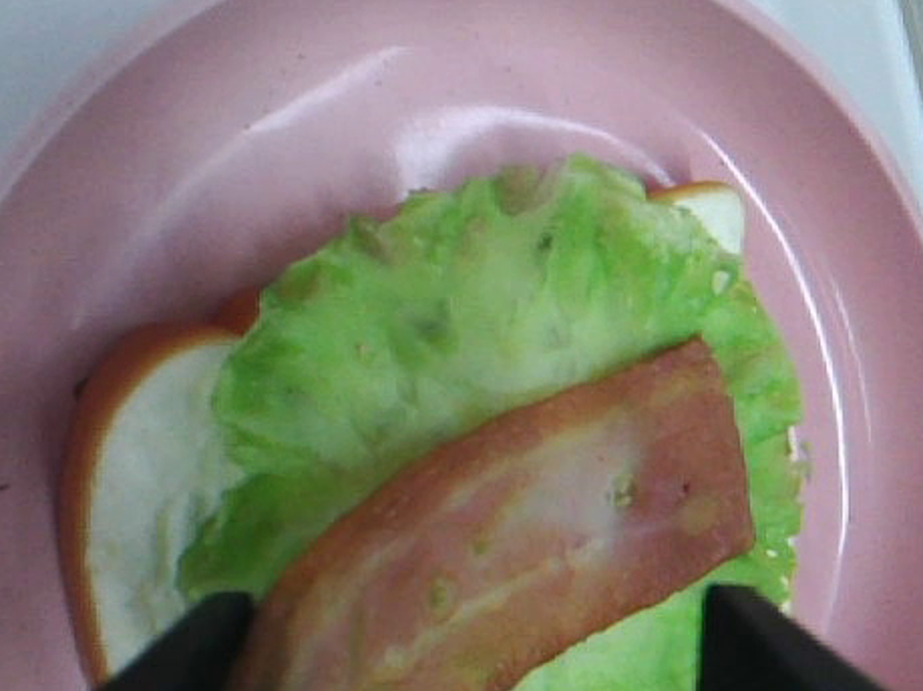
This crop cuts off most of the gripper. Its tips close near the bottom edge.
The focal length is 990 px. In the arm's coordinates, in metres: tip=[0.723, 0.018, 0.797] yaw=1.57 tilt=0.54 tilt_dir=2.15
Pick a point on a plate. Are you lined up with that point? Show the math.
Plate: pixel (298, 95)
Spot straight below the gripper: (447, 640)
Error right in the picture: about -0.004 m
Error up in the picture: about 0.077 m
Picture right, in the arm's axes = (cos(yaw), sin(yaw)) = (cos(1.57), sin(1.57)) = (0.001, 1.000)
Picture up, in the arm's axes = (-sin(yaw), cos(yaw)) = (-1.000, 0.001)
Move = error right * picture right + error up * picture up = -0.004 * (0.001, 1.000) + 0.077 * (-1.000, 0.001) = (-0.077, -0.004) m
New position = tip + move = (0.723, 0.018) + (-0.077, -0.004) = (0.646, 0.014) m
Distance to move = sqrt((-0.077)^2 + (-0.004)^2) = 0.077 m
Lined up (within 0.02 m)? 0.077 >= 0.02, so no
